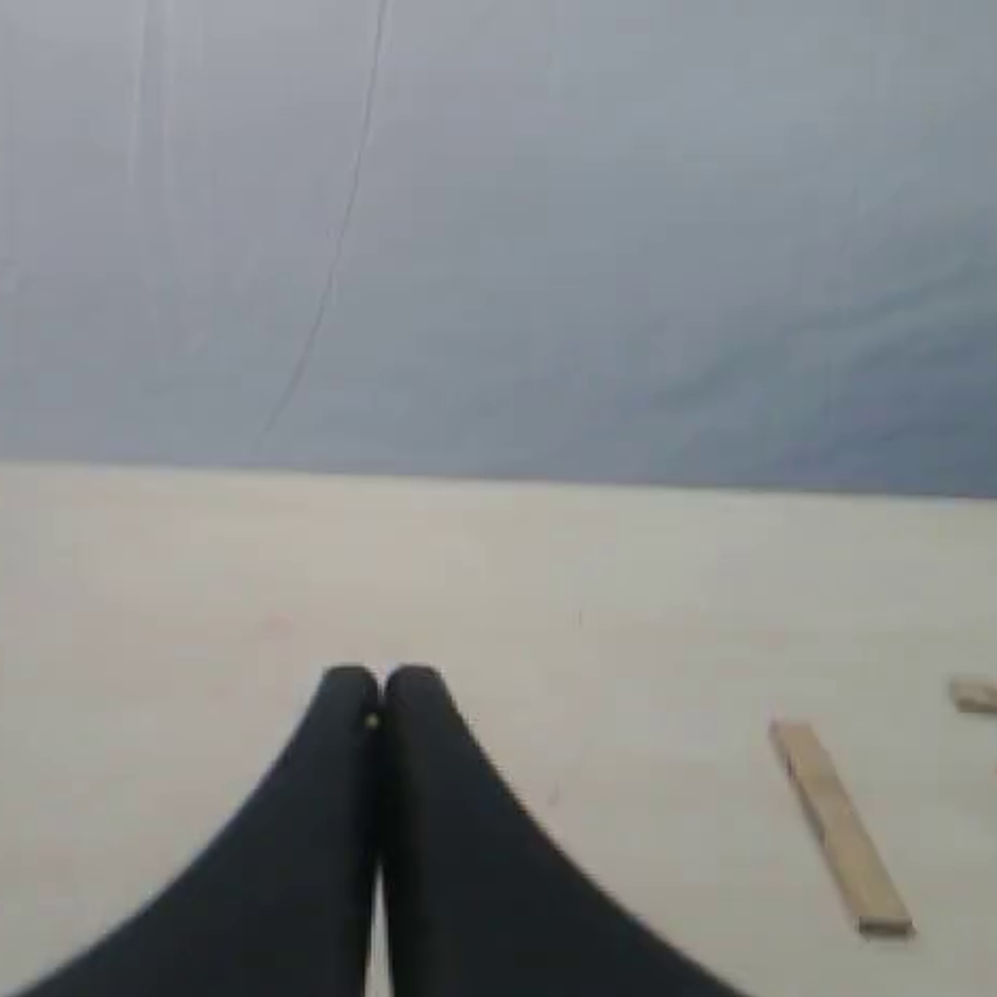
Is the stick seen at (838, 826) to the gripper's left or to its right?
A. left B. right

B. right

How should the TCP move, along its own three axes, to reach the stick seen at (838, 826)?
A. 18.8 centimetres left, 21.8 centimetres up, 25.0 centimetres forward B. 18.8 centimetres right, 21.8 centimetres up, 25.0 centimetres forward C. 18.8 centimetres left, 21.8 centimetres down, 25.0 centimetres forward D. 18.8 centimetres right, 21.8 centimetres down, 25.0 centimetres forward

D. 18.8 centimetres right, 21.8 centimetres down, 25.0 centimetres forward

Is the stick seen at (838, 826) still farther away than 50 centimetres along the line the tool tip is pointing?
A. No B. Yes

A. No

